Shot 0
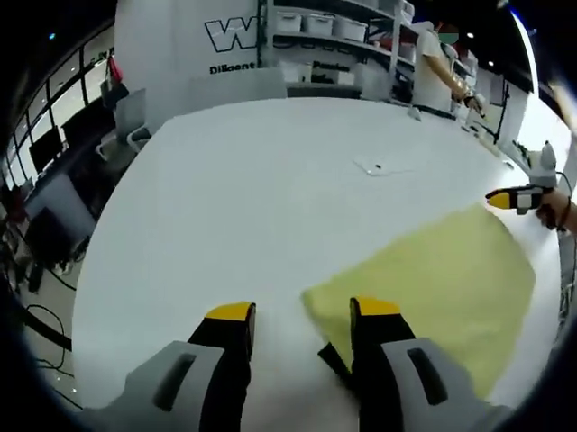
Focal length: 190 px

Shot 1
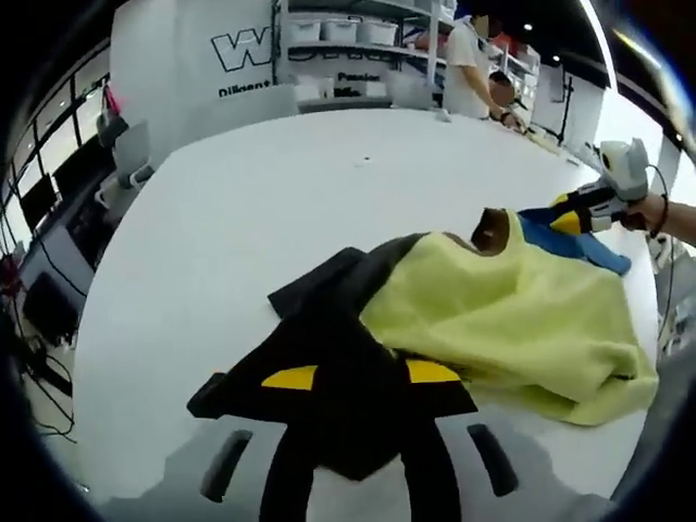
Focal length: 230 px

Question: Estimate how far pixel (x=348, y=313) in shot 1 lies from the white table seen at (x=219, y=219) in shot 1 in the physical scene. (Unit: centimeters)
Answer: About 22.4 cm.

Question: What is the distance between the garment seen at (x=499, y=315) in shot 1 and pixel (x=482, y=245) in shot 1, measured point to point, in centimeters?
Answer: My estimate is 10.0 cm.

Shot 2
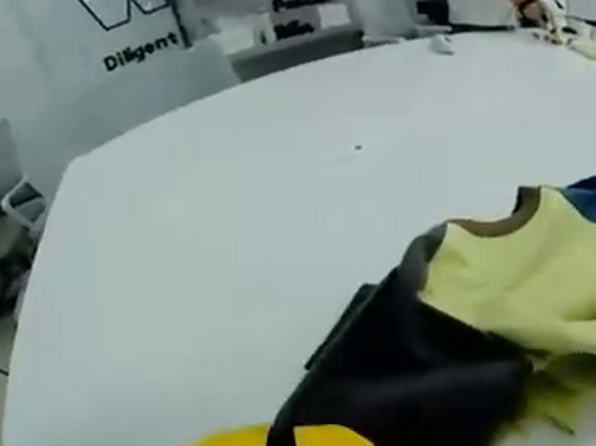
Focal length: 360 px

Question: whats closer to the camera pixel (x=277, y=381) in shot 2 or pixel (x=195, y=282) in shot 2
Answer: Pixel (x=277, y=381) in shot 2 sits closer.

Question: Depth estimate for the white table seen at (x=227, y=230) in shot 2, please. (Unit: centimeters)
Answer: 36.6 cm or so.

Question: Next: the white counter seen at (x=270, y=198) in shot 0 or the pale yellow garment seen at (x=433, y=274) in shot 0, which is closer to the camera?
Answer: Pretty sure it's the pale yellow garment.

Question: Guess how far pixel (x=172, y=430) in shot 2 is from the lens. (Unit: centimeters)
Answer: I'd estimate 19.6 cm.

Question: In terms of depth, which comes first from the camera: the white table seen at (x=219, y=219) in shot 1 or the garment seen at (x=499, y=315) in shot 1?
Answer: The garment is in front.

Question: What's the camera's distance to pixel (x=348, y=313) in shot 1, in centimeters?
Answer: 11.2 cm from the camera.

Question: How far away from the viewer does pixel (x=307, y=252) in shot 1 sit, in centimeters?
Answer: Close to 20.4 cm.

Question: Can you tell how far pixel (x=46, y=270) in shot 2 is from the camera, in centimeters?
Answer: Its depth is about 39.3 cm.

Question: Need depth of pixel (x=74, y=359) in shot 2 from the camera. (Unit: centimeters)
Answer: 25.8 cm or so.

